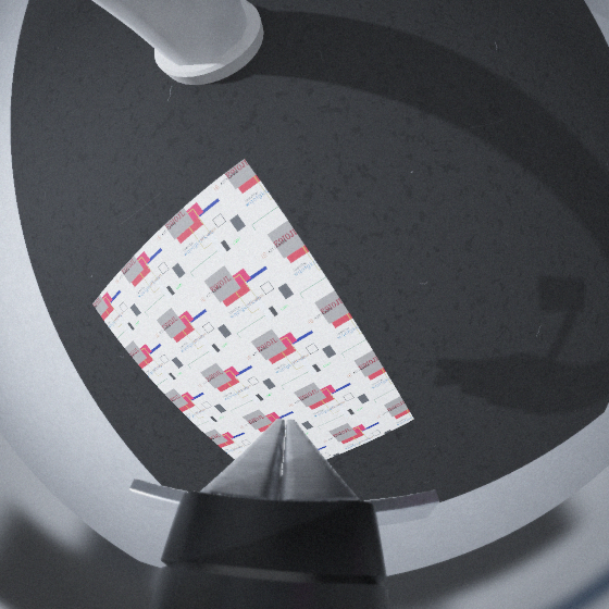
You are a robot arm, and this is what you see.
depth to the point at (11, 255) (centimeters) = 88.6
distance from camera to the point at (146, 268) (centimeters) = 20.9
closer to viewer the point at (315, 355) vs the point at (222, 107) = point at (222, 107)
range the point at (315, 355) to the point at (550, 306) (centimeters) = 26.8
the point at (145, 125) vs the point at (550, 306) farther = point at (550, 306)
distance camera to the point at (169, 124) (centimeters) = 16.7
